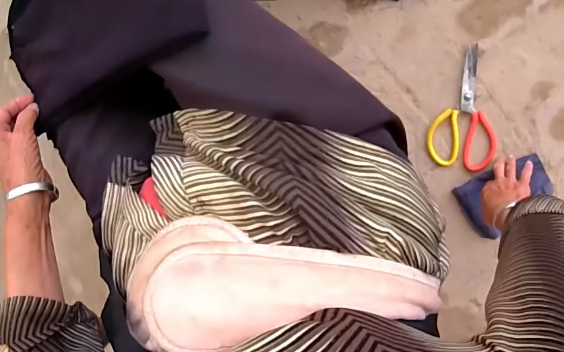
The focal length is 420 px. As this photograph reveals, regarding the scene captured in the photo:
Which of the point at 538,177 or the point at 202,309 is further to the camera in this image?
the point at 538,177

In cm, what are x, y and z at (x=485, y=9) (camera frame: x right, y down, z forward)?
(33.6, -29.9, 61.1)

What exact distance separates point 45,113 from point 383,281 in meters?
0.37

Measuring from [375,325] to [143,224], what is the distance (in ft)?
0.67

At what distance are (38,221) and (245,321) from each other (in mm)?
243

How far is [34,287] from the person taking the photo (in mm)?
330

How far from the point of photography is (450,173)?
69.9cm

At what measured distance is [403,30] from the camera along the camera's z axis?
2.191 feet

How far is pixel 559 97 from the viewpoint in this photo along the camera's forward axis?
0.60 m

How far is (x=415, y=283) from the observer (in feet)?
0.96

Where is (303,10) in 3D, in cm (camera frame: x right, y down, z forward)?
(3.2, -30.7, 72.4)

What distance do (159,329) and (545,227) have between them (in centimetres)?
35.4

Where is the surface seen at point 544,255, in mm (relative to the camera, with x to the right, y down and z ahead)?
(216, 61, 288)

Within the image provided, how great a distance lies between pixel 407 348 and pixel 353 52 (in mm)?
590

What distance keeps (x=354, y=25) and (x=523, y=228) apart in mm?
476

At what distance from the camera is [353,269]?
0.896ft

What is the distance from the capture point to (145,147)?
0.39 m

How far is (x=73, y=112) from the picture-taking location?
14.61 inches

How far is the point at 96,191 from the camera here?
1.276 ft
